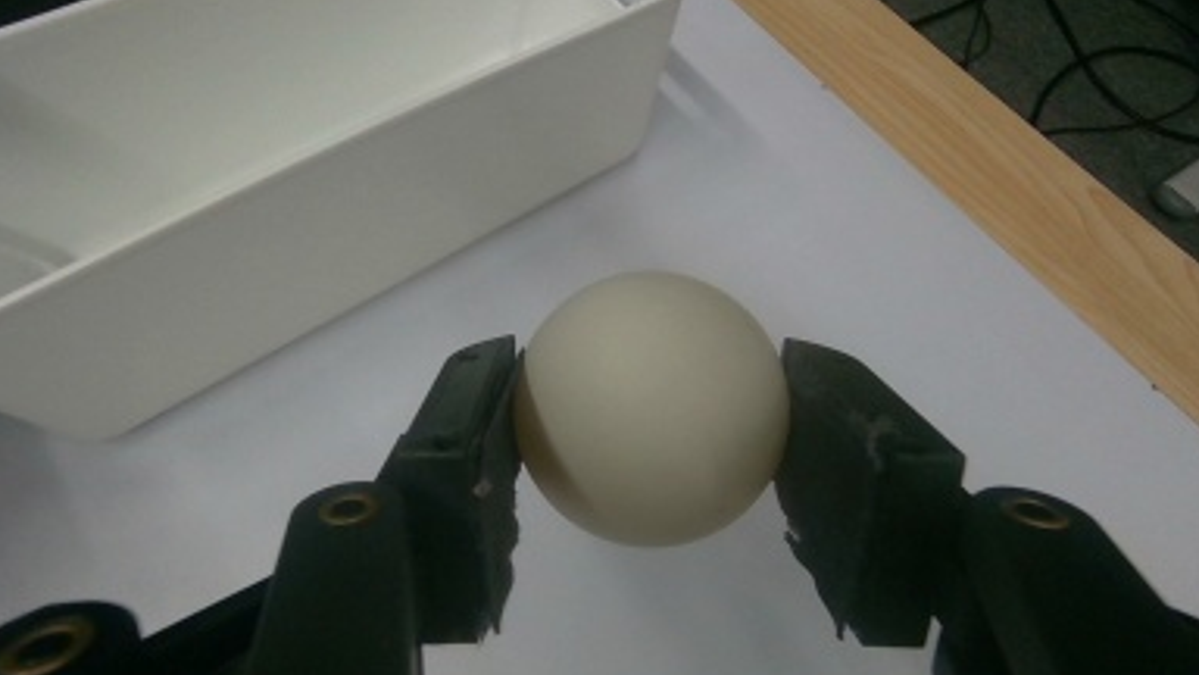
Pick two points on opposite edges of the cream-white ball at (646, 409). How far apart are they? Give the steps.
Physical size ~ 3.5 cm
Endpoints: (529, 409), (788, 409)
Size in pixels = 788 - 529 = 259 px
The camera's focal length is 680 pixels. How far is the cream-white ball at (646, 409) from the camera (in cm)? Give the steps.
Distance = focal length * physical size / size in pixels = 680 * 3.5 / 259 = 9.2 cm
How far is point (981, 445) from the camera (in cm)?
26.7
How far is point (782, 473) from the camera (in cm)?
9.6
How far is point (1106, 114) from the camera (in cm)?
119.7
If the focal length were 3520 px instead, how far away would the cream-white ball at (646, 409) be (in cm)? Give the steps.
Distance = focal length * physical size / size in pixels = 3520 * 3.5 / 259 = 47.6 cm
